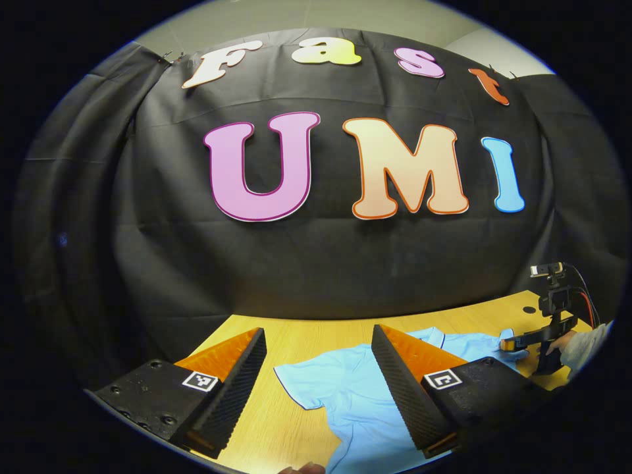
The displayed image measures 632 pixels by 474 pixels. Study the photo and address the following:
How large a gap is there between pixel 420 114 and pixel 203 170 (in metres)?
0.634

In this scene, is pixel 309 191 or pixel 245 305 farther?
pixel 245 305

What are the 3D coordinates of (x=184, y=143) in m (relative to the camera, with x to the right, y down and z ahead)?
(-0.397, -0.318, 0.482)

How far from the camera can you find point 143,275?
51.8 centimetres

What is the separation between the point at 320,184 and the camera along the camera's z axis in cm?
47.8

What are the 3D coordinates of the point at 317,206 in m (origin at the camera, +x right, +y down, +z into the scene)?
(0.004, -0.081, 0.485)

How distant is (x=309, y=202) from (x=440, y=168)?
1.161 feet

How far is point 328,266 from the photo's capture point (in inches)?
20.00

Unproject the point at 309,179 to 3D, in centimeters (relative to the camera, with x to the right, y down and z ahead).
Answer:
(-1.6, -15.2, 47.4)

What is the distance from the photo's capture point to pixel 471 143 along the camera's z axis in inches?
17.17

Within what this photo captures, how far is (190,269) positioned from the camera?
52.8 centimetres

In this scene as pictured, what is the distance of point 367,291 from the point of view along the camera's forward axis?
514 mm

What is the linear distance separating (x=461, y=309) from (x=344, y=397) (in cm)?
45.3

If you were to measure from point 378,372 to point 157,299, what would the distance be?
686 mm

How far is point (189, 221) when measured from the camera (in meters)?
0.507

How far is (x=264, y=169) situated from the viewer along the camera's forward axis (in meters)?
0.482

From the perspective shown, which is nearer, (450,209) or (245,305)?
(450,209)

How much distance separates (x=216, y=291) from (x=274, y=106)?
1.997 ft

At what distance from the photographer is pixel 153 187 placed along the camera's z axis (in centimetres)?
49.6

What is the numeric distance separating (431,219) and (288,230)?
357 millimetres

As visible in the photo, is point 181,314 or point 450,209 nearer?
point 450,209
